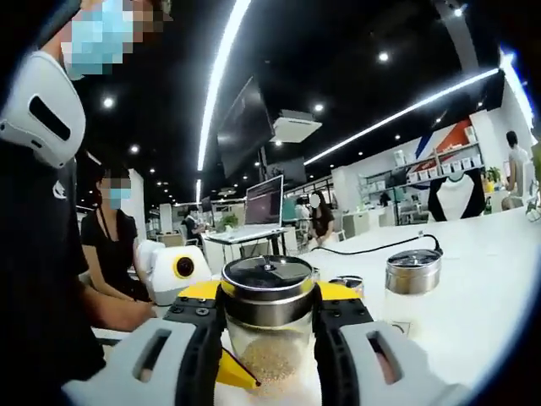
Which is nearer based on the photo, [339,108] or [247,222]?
[247,222]

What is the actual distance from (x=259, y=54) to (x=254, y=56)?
6.4 centimetres

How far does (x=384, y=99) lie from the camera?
8.658 feet

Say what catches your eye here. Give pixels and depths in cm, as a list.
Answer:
- metal-capped jar [412, 275]: 9.2 cm
- lid [267, 275]: 9.5 cm

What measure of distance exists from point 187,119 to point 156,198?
378.4 centimetres

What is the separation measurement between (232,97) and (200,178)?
11.901 feet

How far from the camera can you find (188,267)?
0.569 ft

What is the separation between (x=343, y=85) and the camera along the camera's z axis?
242.8 cm

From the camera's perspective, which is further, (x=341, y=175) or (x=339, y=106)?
(x=341, y=175)

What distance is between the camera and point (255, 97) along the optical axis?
27.84 inches

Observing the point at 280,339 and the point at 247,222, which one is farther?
the point at 247,222

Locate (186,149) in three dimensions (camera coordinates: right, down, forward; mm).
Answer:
(-2018, -1321, 3954)

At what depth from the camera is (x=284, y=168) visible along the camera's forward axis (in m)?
2.134

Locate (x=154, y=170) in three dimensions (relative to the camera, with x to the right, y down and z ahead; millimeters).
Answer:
(-3536, -1009, 4691)

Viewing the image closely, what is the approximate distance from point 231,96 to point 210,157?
2.362 metres

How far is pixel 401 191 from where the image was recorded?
293.8 cm

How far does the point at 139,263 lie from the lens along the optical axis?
0.162 m

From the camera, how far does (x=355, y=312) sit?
0.216 ft
